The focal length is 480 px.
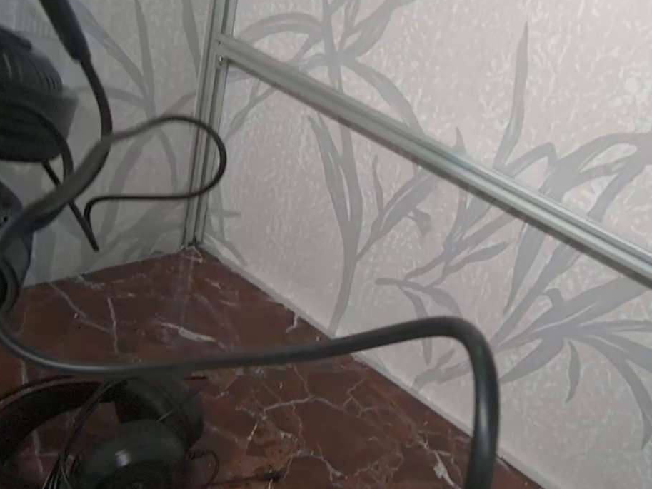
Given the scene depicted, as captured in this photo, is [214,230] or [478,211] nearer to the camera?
[478,211]

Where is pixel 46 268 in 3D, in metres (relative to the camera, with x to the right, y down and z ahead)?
(-0.465, 0.042, 0.999)

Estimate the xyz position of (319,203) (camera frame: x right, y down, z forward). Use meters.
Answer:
(-0.003, -0.071, 0.958)

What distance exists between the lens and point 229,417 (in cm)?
73.3

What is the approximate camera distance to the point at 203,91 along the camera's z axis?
3.470 ft

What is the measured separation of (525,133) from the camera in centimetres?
67.5

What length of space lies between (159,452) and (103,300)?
417 mm

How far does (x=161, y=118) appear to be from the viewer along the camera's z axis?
102.5cm

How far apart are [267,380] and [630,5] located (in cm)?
73.1

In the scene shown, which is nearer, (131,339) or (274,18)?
(131,339)

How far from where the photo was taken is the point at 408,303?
0.867 metres

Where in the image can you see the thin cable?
(259, 358)

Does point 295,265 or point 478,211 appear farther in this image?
point 295,265

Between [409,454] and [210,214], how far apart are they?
0.671 meters

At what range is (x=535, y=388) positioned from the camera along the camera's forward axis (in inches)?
28.75

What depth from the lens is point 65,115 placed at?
0.999 feet

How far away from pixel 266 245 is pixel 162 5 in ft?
1.418

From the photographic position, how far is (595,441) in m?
0.675
